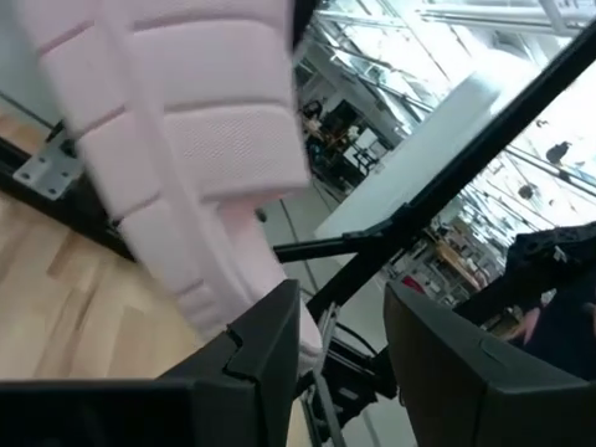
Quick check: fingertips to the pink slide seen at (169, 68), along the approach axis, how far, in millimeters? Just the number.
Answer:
17
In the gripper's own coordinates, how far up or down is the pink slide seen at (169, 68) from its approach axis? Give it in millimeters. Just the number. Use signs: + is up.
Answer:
59
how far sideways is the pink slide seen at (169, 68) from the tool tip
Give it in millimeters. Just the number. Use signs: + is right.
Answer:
-46
